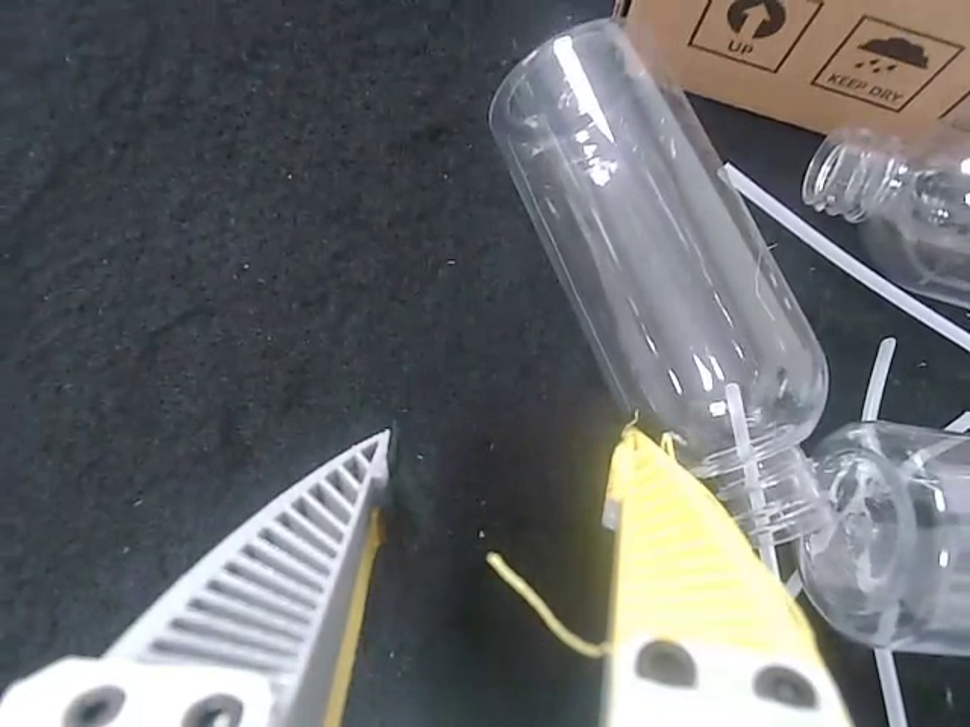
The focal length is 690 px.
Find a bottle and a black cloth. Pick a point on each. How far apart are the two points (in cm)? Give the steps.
Bottle: at (702, 340), depth ≈ 13.5 cm
Black cloth: at (275, 258), depth ≈ 17.5 cm
Gap in the image plane ≈ 9.7 cm
Depth gap = 17.5 - 13.5 = 4.0 cm
Distance = √(gap in the image plane² + depth gap²) = √(9.7² + 4.0²) = 10.5 cm
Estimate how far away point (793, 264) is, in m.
0.176
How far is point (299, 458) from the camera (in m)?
0.160
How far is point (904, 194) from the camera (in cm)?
15.7
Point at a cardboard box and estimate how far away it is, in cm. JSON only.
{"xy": [813, 64], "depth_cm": 16.2}
